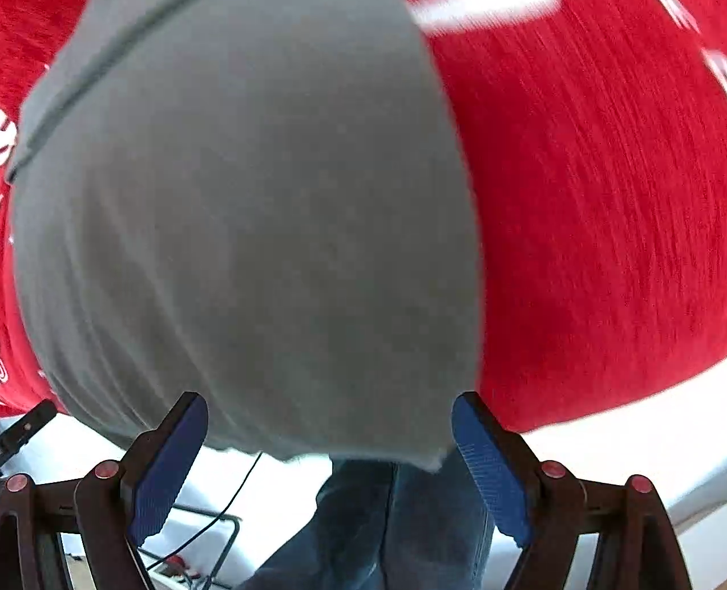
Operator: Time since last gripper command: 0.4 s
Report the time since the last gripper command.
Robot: 0.4 s
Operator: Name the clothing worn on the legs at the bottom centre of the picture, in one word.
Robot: jeans
Operator: In this image, is pixel (50, 142) over 90 mm away from the camera? (Y/N)
Robot: Y.
Operator: The red cloth at pixel (593, 199) further away than pixel (134, 76)? (Y/N)
Robot: N.
Operator: Find the real distance, not the image one, between pixel (222, 157) and the red cloth at pixel (593, 199).
Robot: 158 mm
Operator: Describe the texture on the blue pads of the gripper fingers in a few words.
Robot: fine raised ridges
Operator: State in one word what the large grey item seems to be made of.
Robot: fabric
